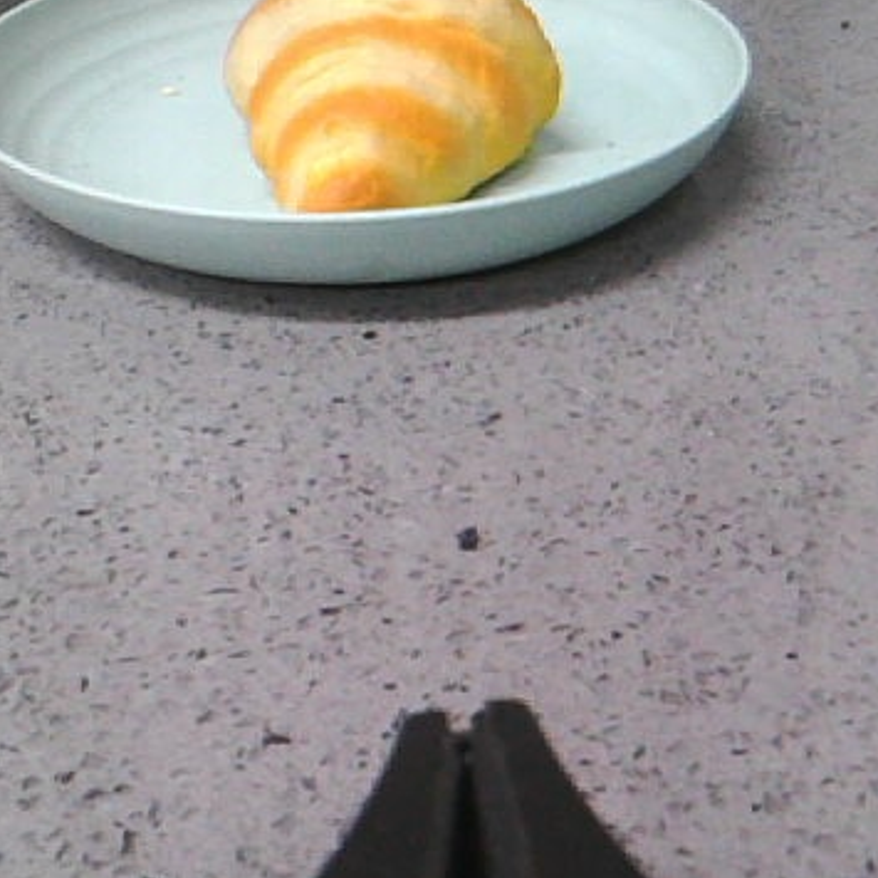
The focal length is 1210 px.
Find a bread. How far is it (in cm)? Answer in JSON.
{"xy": [392, 75], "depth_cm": 27.6}
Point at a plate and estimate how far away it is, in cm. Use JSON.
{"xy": [87, 92], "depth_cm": 34.6}
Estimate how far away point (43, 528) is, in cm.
20.6
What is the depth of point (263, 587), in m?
0.194
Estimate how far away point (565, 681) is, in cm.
17.8
